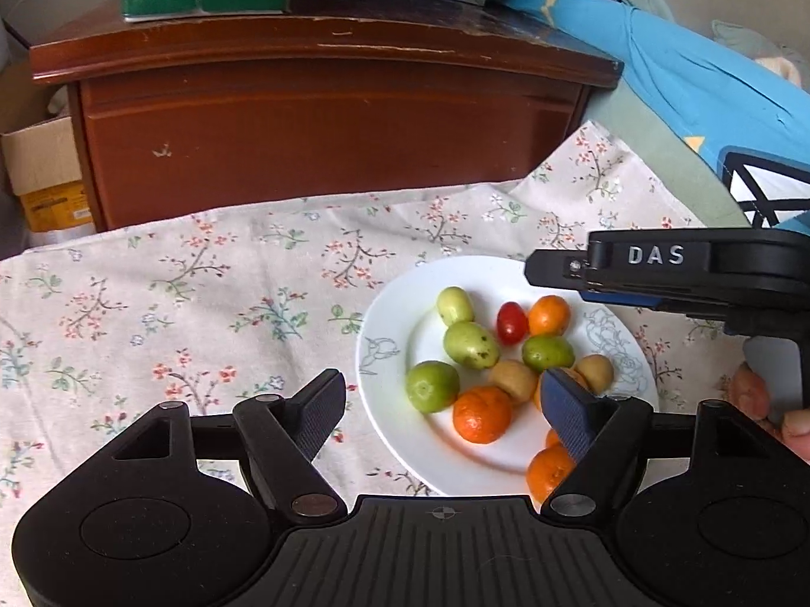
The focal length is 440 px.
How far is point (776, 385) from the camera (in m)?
0.132
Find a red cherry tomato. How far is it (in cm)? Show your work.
Position in the image: (511, 319)
Opposite edges: (509, 301), (513, 343)
Size in the image = √((513 - 509)² + (343 - 301)²) = 42 px
Physical size ≈ 3.0 cm
Depth = focal length · physical size / size in the image = 440 · 3.0 / 42 = 31.4 cm
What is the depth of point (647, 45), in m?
0.343
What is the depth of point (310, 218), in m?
0.337
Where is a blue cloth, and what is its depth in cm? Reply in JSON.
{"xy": [747, 122], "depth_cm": 27.1}
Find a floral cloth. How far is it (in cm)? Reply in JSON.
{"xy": [219, 309], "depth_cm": 26.3}
